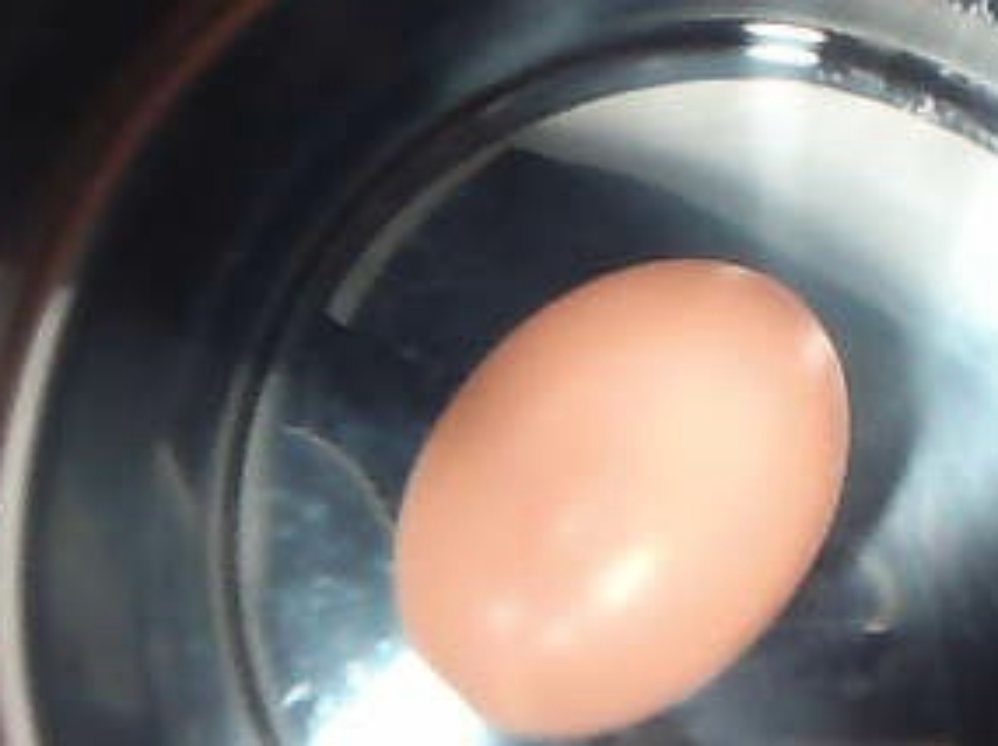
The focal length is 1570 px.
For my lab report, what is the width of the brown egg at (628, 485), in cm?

Around 5.5cm across.

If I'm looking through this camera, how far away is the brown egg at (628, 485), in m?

Roughly 0.159m from the viewpoint.

